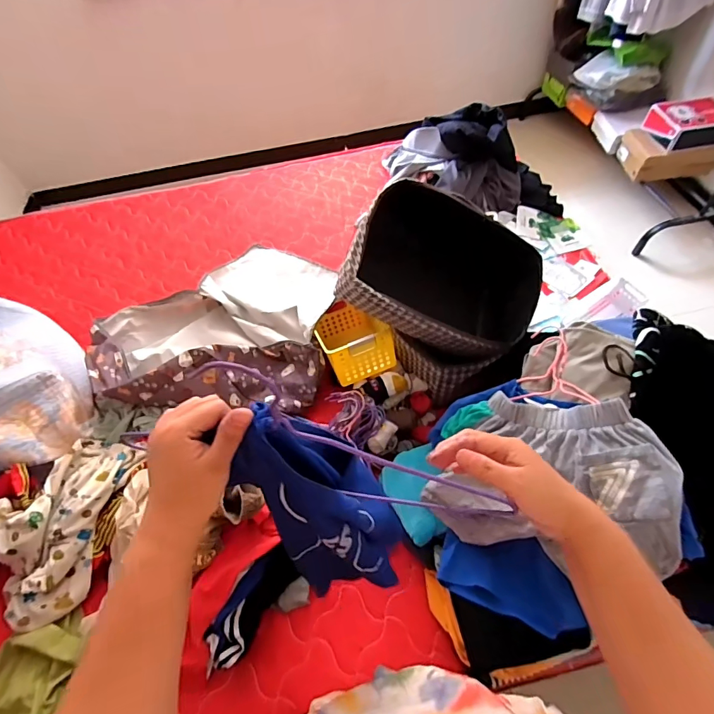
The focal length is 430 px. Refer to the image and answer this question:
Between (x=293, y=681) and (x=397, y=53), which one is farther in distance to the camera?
(x=397, y=53)

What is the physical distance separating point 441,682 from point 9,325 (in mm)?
1382

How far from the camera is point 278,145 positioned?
2.418 m

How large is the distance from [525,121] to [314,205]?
1585mm

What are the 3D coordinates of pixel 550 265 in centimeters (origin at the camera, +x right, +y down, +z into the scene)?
(60.5, -28.7, 134.0)

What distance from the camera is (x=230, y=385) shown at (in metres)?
1.071

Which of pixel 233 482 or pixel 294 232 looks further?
pixel 294 232

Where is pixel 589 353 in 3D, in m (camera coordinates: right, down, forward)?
(0.400, -0.007, 0.742)

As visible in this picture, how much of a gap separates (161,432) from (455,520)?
25.19 inches

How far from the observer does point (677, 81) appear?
197.9cm

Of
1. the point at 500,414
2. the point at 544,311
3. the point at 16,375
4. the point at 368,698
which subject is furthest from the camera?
the point at 544,311

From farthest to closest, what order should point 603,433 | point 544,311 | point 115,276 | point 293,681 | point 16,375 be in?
1. point 115,276
2. point 544,311
3. point 16,375
4. point 293,681
5. point 603,433

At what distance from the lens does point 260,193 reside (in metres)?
1.625

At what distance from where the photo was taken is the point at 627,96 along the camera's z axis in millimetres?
2054

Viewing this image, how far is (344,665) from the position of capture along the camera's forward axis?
0.860 metres

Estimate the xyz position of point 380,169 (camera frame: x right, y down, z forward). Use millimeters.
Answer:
(91, -746, 1679)

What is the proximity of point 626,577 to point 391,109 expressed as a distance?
2498 mm

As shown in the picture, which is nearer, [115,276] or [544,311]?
[544,311]

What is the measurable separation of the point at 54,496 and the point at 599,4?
8.429 ft

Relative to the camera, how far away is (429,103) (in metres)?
2.340

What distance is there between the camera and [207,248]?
1.497 metres

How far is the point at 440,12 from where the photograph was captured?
6.807ft

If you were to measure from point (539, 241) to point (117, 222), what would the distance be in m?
1.504
